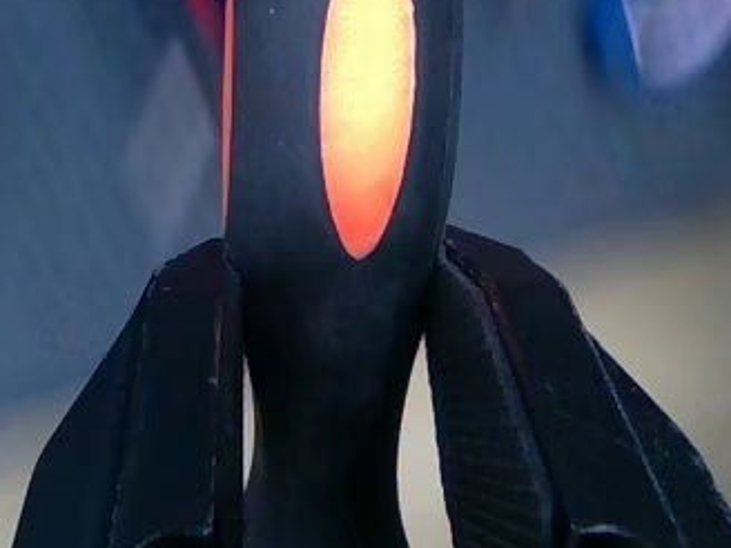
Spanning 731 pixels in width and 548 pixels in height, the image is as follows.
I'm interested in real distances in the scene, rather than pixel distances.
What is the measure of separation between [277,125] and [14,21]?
21.8 cm

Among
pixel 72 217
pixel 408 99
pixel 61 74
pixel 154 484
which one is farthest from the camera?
pixel 72 217

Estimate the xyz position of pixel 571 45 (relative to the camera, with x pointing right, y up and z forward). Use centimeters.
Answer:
(9.7, 10.9, 42.3)

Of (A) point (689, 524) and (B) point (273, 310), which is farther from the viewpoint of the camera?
(B) point (273, 310)

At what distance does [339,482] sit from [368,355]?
0.01m

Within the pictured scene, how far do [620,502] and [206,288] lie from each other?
4.1 cm

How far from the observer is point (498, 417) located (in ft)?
0.24

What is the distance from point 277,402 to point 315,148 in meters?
0.03

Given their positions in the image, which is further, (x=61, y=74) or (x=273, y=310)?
(x=61, y=74)

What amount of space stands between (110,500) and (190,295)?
24 mm

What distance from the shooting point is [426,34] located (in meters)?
0.09

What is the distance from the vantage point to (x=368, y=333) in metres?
0.09

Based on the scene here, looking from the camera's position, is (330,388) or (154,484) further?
(330,388)

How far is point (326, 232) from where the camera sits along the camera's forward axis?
0.291 feet

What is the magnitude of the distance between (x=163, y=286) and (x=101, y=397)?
1.4 cm

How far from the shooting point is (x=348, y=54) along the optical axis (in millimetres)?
85

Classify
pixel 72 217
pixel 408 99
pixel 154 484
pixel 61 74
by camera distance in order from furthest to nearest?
pixel 72 217, pixel 61 74, pixel 408 99, pixel 154 484

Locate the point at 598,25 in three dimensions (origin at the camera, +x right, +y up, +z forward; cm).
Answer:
(10.8, 11.7, 41.8)

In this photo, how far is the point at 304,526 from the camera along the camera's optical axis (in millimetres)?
101

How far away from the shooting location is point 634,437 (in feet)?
0.23

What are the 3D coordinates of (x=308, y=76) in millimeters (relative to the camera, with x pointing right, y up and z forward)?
(-6, 20, 86)

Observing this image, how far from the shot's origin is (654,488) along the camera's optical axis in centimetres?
6.8

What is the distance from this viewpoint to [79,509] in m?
0.06
